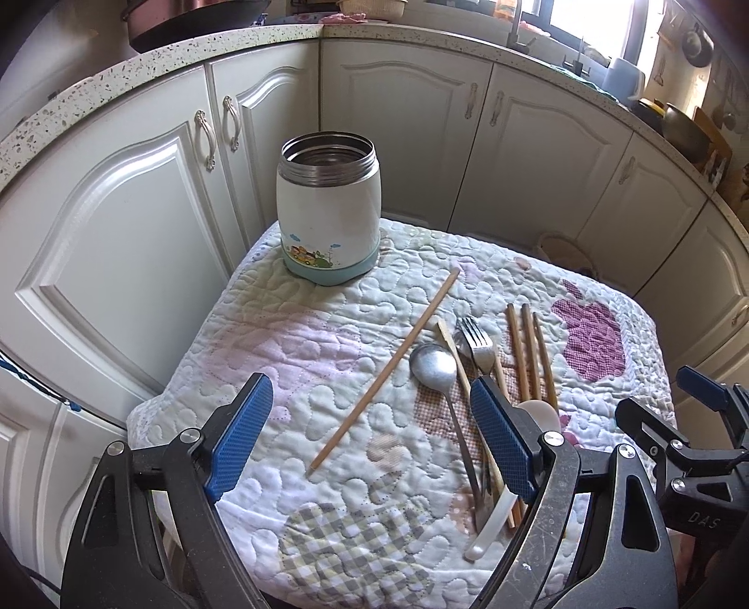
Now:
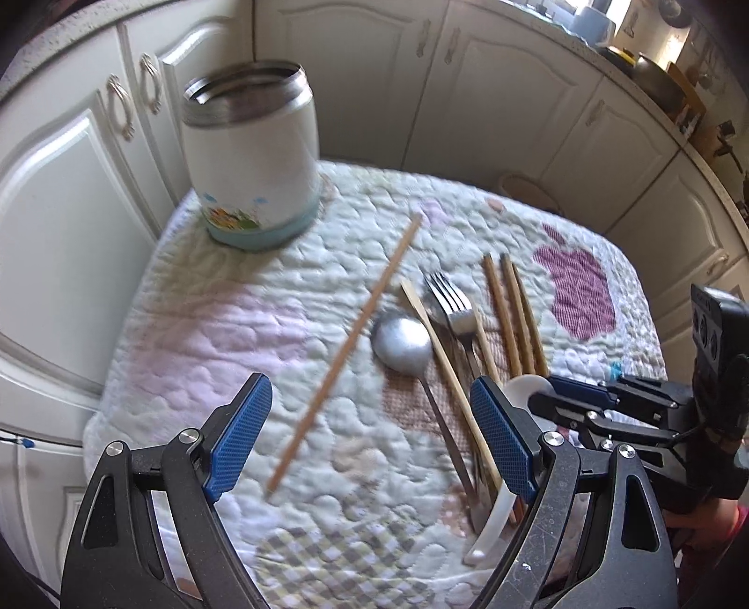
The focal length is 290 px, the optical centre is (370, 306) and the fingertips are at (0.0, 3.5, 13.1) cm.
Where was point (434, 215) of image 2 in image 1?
[469, 270]
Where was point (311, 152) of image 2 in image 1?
[376, 210]
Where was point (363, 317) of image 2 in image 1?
[405, 344]
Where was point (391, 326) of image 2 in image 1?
[427, 354]
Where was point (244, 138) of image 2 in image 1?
[327, 197]
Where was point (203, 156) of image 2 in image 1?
[294, 205]
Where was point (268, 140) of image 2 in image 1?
[345, 200]
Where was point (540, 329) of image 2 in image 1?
[552, 368]
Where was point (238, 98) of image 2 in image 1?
[325, 167]
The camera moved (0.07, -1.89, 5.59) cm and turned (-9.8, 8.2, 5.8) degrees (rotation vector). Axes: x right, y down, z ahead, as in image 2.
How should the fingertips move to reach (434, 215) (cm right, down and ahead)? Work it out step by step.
Same point in image 1: (469, 270)
Lens distortion: too large to triangulate
Depth ≈ 25.4 cm
Right of the camera ≈ 6.0 cm
Down from the camera ≈ -8.4 cm
Offset = (right, down, depth) − fingertips = (6.0, -8.4, 25.4) − (0.0, 3.5, 13.1) = (6.0, -11.9, 12.3) cm
Between the fingers? no
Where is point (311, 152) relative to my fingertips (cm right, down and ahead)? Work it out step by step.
Same point in image 1: (376, 210)
Lens distortion: too large to triangulate
Depth ≈ 18.1 cm
Right of the camera ≈ -4.2 cm
Down from the camera ≈ -10.9 cm
Offset = (right, down, depth) − fingertips = (-4.2, -10.9, 18.1) − (0.0, 3.5, 13.1) = (-4.2, -14.4, 5.0) cm
Between the fingers? no
